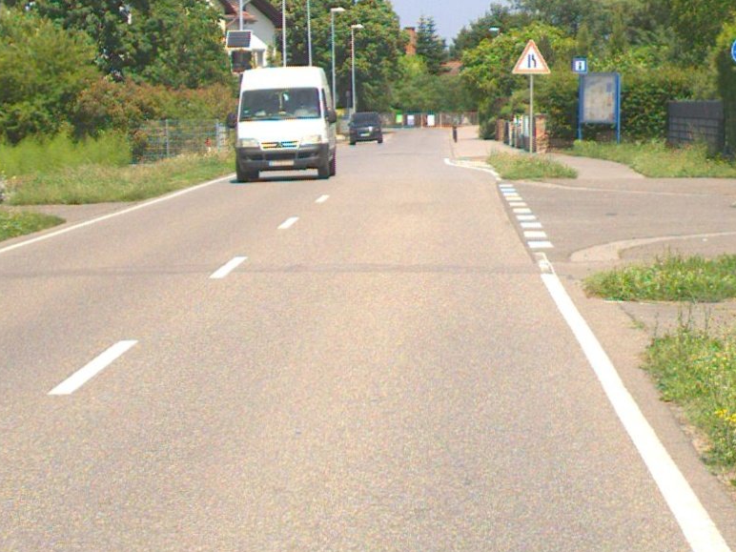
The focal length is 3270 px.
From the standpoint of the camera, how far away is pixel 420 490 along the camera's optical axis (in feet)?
43.3

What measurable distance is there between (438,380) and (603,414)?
7.26 ft

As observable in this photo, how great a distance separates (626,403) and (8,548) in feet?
20.4

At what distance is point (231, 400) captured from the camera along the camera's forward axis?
1728 cm

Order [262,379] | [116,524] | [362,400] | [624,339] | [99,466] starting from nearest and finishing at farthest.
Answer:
[116,524] < [99,466] < [362,400] < [262,379] < [624,339]

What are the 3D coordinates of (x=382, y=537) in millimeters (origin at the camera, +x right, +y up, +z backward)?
(54, -931, -11791)

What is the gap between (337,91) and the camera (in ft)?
235

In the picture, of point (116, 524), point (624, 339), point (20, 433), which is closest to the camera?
point (116, 524)

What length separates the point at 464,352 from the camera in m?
20.5

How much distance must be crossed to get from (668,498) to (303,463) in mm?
1901

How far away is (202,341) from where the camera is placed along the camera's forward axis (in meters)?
21.2

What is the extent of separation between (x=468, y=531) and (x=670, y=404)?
5.38 metres

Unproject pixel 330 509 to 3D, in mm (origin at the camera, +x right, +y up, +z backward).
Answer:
(-143, -885, -12527)

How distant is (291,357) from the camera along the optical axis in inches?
797

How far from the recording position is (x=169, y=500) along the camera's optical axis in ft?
42.2

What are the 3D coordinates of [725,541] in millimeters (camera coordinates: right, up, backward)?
(1269, -935, -11582)

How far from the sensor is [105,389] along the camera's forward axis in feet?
58.7

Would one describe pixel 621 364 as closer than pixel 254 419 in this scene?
No

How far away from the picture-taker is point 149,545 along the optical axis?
1143 centimetres

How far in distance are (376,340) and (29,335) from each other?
2611 millimetres

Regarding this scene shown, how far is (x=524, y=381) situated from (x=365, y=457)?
4121 mm

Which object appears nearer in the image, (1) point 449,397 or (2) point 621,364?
(1) point 449,397

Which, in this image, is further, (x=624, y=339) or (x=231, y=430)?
(x=624, y=339)
